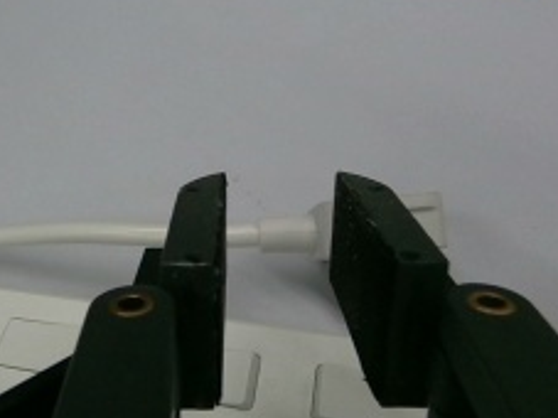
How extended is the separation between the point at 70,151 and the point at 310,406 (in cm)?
14.8

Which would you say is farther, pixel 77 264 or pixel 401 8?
pixel 401 8

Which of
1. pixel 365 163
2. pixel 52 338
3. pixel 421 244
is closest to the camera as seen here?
pixel 421 244

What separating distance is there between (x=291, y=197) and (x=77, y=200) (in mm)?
83

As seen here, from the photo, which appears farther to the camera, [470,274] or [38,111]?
[38,111]

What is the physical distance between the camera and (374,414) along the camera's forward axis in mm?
130

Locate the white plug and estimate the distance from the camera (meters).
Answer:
(293, 229), 0.159 meters

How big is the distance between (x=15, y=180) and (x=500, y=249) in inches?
7.26

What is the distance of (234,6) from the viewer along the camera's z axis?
27.1cm

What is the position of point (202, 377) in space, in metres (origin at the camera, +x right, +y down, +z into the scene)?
(-0.011, 0.025, 0.079)

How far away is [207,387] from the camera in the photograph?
79mm

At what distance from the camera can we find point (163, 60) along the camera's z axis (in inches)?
9.83

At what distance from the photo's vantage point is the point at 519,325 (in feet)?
0.228

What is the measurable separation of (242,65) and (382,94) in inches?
2.56

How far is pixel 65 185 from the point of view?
0.209m

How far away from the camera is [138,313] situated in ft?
0.227

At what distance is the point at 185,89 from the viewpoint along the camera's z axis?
0.236 m

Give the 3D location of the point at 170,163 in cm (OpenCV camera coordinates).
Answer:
(-4.4, -1.8, 21.1)
